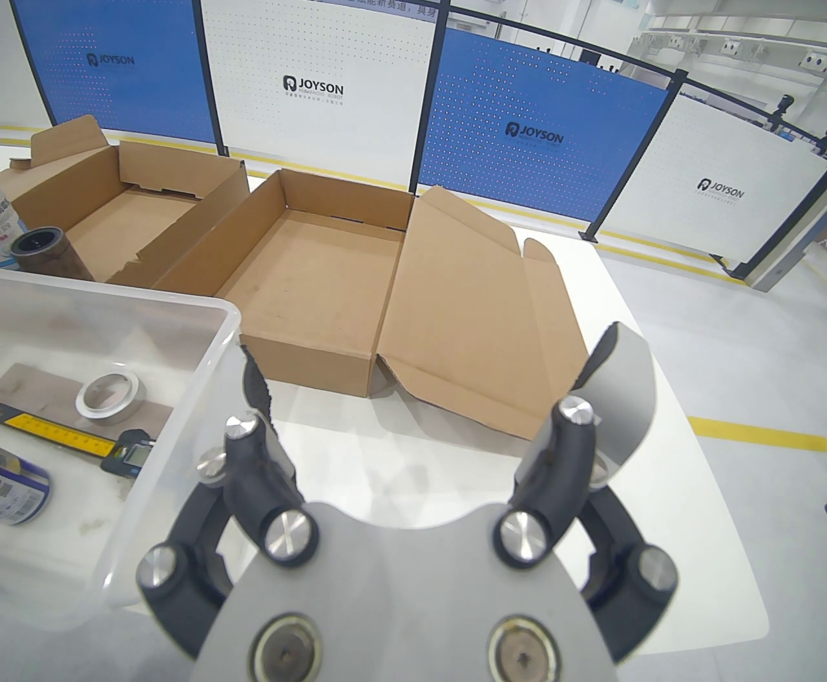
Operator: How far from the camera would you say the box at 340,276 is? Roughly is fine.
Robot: approx. 0.42 m
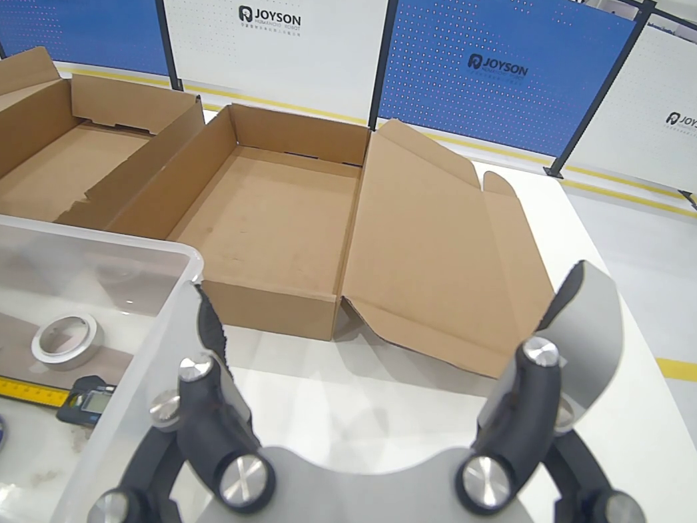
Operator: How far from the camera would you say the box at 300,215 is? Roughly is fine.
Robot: approx. 0.42 m
